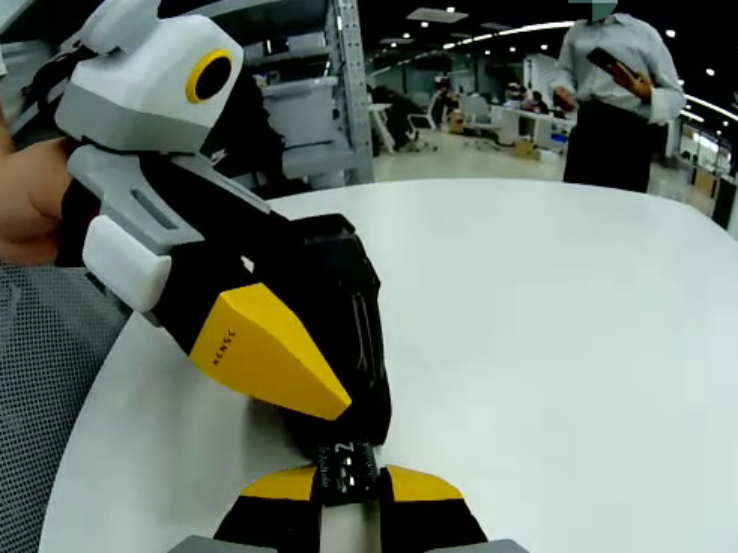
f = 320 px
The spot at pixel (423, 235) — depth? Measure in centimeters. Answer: ~33.6 cm
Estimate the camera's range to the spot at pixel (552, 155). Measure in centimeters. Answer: ~377.5 cm
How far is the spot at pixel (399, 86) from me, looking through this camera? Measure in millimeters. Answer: ~4902 mm
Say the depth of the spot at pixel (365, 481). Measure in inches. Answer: ~3.9 in
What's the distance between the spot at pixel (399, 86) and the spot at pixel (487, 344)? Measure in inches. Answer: ~229.8 in
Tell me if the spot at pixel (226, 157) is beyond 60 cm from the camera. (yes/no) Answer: yes
